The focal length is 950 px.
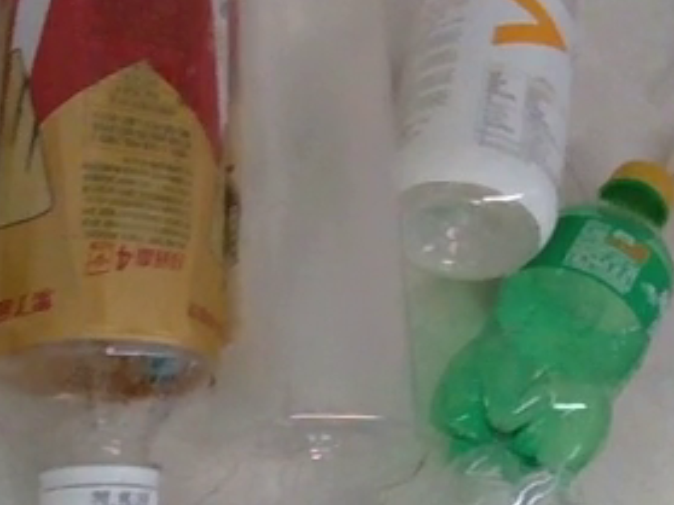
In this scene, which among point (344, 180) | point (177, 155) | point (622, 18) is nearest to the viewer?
point (177, 155)

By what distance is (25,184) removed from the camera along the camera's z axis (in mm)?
251

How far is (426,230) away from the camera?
0.344m

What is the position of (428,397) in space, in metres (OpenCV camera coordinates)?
(0.035, 0.055, 0.355)

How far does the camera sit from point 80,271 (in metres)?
0.241

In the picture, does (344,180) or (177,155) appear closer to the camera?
(177,155)

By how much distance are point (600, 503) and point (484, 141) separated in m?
0.162

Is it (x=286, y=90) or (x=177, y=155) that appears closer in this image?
(x=177, y=155)

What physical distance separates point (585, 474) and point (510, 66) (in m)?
0.167

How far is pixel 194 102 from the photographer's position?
0.897ft

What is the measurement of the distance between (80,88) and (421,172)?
0.387 ft

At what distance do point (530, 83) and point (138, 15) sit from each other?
0.142 m

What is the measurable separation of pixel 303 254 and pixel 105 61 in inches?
3.04

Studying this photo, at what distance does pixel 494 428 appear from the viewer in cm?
31.5

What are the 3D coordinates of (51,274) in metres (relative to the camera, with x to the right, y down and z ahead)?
(-0.071, 0.006, 0.242)

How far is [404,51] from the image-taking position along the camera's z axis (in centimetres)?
41.3

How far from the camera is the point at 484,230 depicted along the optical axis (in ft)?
1.109

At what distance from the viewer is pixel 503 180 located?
320 millimetres

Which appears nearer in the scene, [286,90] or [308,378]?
[308,378]

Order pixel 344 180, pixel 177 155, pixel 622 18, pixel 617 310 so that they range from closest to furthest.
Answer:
pixel 177 155, pixel 344 180, pixel 617 310, pixel 622 18

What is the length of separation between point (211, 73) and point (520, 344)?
0.454 feet

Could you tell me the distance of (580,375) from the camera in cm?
32.4

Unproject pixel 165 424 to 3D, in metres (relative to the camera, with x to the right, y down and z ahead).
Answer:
(-0.054, 0.055, 0.303)
